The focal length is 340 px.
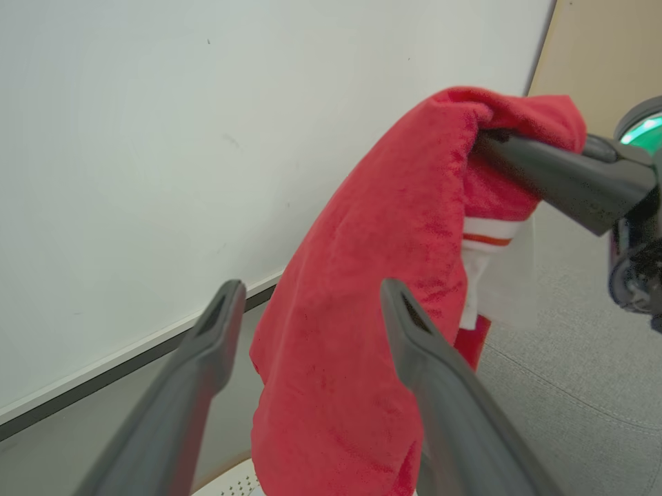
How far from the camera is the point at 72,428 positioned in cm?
57.5

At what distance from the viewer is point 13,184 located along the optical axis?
0.432 metres

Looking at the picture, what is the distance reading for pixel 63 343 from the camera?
565mm

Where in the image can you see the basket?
[232, 486]

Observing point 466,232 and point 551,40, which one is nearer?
point 466,232

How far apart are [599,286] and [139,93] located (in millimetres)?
705

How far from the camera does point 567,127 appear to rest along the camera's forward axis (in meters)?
0.143

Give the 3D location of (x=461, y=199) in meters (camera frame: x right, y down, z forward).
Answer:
(0.053, -0.020, 0.144)

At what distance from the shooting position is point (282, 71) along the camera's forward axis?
0.666 m

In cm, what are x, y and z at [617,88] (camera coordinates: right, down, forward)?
(102.4, -57.1, 126.0)

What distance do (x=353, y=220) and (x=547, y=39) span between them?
5.362ft

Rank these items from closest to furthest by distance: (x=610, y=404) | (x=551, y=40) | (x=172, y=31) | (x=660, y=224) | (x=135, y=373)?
(x=660, y=224)
(x=610, y=404)
(x=172, y=31)
(x=135, y=373)
(x=551, y=40)

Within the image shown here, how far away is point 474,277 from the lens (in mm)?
173

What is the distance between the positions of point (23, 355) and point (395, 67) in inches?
39.86

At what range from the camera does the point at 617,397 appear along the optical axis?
1.156 feet

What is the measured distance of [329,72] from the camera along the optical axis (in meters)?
0.748

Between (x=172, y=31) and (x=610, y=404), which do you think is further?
(x=172, y=31)

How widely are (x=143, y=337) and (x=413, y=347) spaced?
0.755 m
